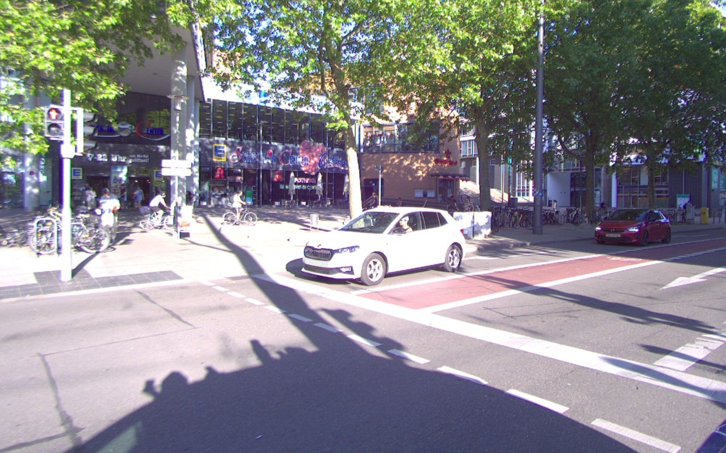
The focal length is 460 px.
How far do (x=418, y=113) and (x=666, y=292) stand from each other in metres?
24.4

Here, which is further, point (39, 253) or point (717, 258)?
point (717, 258)

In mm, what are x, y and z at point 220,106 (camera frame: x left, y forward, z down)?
(14380, 45604, -11707)

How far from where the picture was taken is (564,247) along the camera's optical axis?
15626 mm

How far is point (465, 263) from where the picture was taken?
11519 mm

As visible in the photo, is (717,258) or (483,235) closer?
(717,258)

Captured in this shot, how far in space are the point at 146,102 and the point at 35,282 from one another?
4028cm

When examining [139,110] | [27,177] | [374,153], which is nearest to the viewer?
[27,177]

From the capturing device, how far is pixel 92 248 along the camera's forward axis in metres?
12.9

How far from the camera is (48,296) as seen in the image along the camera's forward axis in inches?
299

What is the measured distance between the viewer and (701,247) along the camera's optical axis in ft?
50.9

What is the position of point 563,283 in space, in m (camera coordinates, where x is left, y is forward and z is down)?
(-3.79, 8.74, 1.03)

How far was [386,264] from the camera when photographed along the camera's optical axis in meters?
9.04

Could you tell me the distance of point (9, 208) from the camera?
99.8 feet

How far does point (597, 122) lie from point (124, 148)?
3333 cm

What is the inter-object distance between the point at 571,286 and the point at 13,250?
13.8 meters

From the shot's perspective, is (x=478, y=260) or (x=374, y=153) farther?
(x=374, y=153)

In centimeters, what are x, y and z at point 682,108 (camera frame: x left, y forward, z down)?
(-2415, 3431, -861)

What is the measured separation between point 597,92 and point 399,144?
76.6 ft

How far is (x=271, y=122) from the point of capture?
45.0m

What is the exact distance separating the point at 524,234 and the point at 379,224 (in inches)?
419

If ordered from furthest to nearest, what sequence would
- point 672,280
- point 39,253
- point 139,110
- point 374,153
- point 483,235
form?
point 374,153 > point 139,110 > point 483,235 > point 39,253 > point 672,280

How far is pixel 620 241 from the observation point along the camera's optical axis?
18.0 meters
